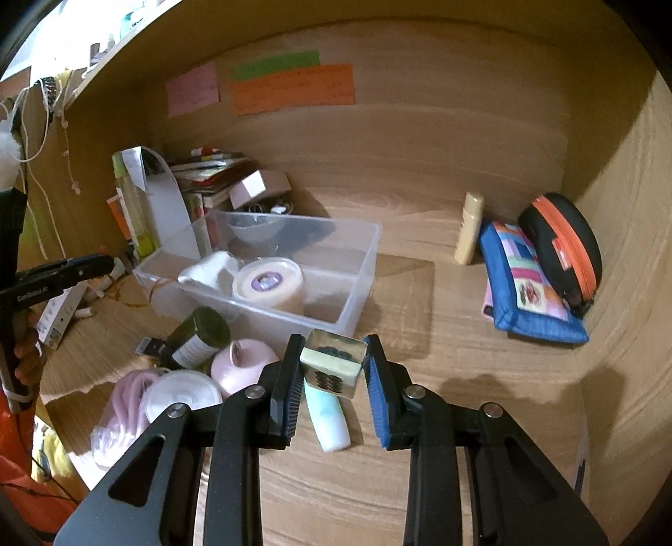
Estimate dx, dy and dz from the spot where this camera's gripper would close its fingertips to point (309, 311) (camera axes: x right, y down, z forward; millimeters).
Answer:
(-26, 0, 163)

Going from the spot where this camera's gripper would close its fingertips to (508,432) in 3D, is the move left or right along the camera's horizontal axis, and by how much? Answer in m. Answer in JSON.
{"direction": "right", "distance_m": 0.048}

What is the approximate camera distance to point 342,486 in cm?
14.3

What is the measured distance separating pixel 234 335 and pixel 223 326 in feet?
0.125

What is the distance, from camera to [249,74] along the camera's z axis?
306mm

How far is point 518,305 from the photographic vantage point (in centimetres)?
19.6

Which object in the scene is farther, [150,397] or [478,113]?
[478,113]

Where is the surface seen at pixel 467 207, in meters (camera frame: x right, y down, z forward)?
(0.176, -0.093, 0.297)

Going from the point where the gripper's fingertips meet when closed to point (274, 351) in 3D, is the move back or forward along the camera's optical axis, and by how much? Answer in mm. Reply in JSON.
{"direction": "forward", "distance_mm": 103}

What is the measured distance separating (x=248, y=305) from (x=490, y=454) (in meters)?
0.185

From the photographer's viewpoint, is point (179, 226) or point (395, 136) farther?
point (179, 226)

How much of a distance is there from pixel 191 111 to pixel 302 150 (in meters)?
0.255

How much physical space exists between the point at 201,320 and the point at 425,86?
37.4cm

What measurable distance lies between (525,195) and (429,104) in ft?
0.617

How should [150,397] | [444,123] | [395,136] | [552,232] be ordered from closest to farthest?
[150,397] < [552,232] < [444,123] < [395,136]

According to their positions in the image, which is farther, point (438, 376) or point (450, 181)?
point (450, 181)

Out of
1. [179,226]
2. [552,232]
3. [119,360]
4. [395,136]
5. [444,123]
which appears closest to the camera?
[552,232]

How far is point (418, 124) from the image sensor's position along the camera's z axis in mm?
292

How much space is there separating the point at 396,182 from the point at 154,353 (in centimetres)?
39.0

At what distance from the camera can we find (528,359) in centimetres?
20.6

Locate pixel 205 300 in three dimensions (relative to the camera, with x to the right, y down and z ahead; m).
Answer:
(-0.115, 0.020, 0.216)

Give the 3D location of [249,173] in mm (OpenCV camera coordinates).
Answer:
(-143, -185, 411)

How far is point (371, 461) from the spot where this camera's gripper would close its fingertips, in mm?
107

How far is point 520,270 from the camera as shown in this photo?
219 millimetres

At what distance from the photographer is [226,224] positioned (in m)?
0.366

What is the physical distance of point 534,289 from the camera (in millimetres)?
201

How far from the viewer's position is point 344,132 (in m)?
0.334
